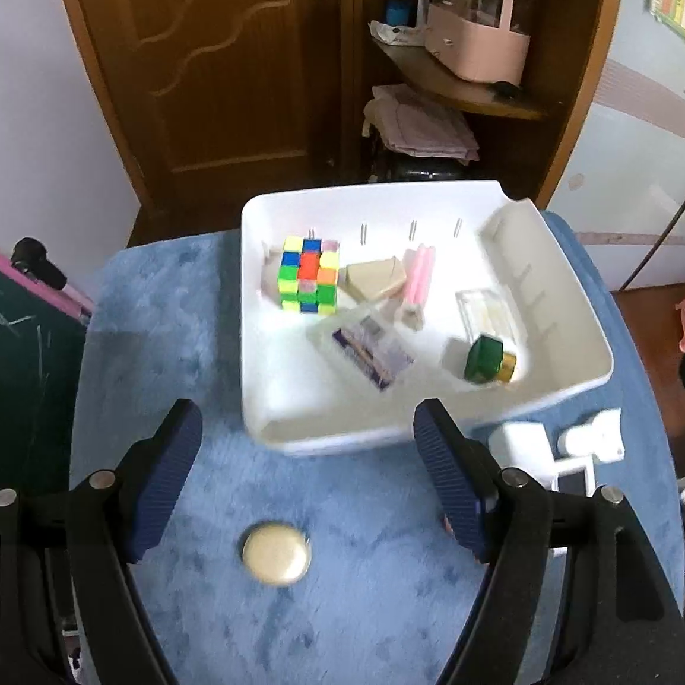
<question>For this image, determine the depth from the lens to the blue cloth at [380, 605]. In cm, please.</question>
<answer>About 21.8 centimeters</answer>
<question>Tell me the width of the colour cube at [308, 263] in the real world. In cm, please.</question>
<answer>About 5.1 centimeters</answer>
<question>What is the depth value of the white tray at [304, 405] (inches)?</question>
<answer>About 12.2 inches</answer>
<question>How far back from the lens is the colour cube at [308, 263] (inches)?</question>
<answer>About 12.8 inches</answer>
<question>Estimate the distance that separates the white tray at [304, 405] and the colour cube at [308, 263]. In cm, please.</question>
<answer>About 12.5 centimeters</answer>
